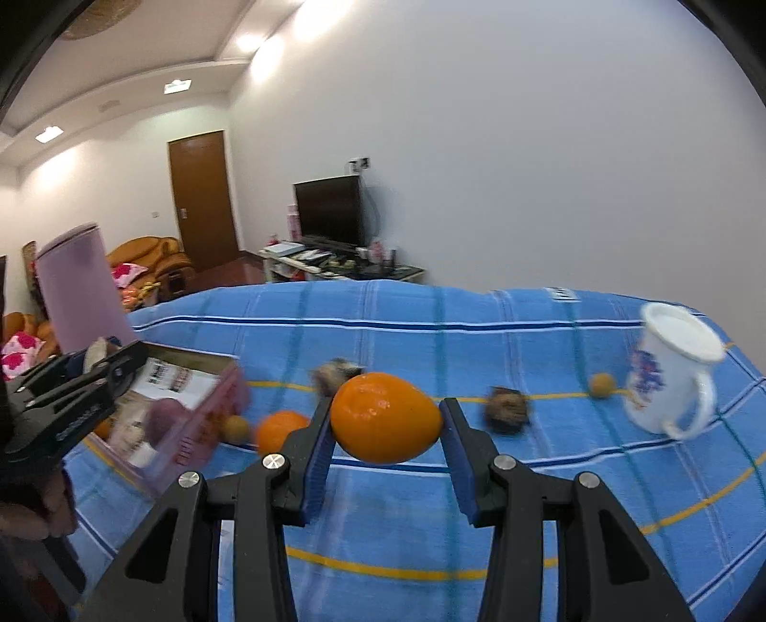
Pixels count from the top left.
Suppose the camera faces due south. Is the small yellow fruit near (x=602, y=385) on the east or west side of the large orange near (x=384, y=419)?
west
Exchanging the small yellow fruit near (x=602, y=385) with the large orange near (x=384, y=419), does the large orange near (x=384, y=419) travel toward the image's left or right side?
right
